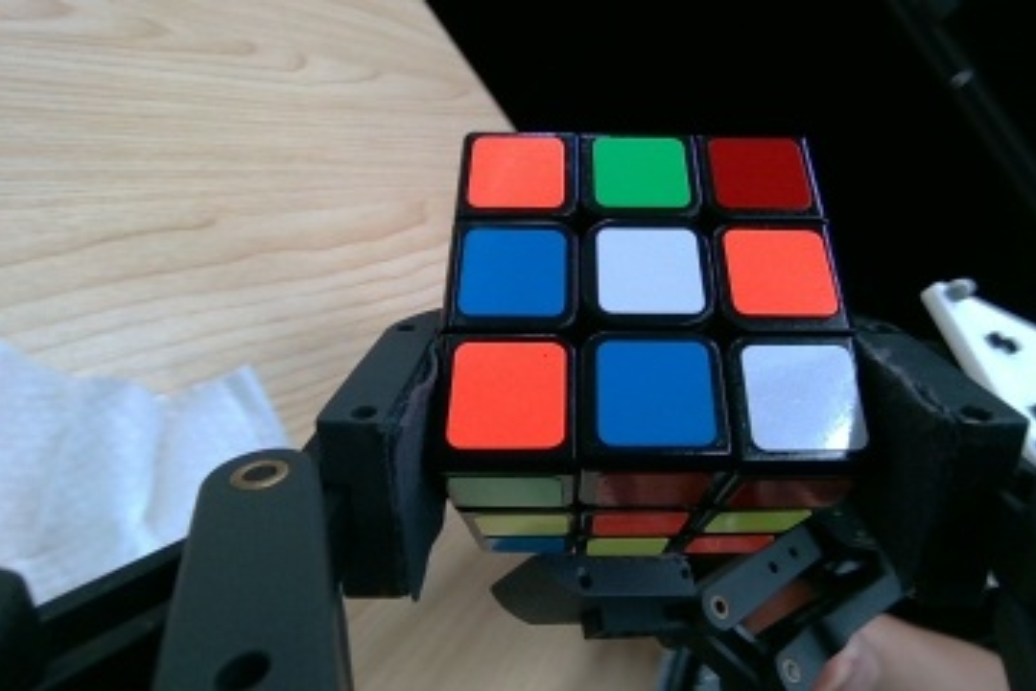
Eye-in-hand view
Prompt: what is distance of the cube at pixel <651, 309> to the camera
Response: The depth is 0.090 m.

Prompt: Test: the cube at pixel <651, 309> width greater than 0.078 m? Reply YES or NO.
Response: NO

